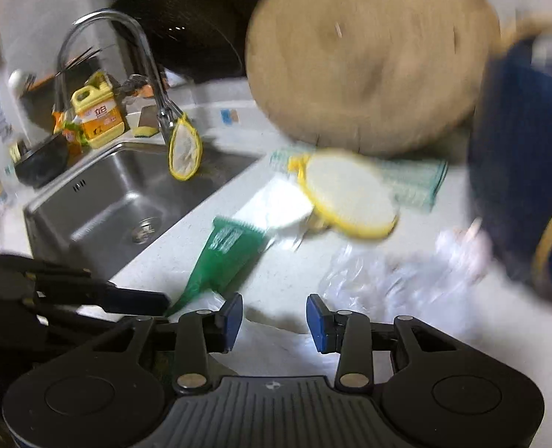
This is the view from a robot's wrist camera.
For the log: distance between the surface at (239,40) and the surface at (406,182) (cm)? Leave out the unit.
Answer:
38.3
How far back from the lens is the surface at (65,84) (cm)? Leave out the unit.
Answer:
40.8
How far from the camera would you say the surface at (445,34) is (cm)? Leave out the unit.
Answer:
21.0
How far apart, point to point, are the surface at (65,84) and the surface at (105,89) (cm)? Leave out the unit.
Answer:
38.5
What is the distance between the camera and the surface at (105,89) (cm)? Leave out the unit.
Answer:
73.3
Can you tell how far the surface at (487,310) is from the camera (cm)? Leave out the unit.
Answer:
17.0
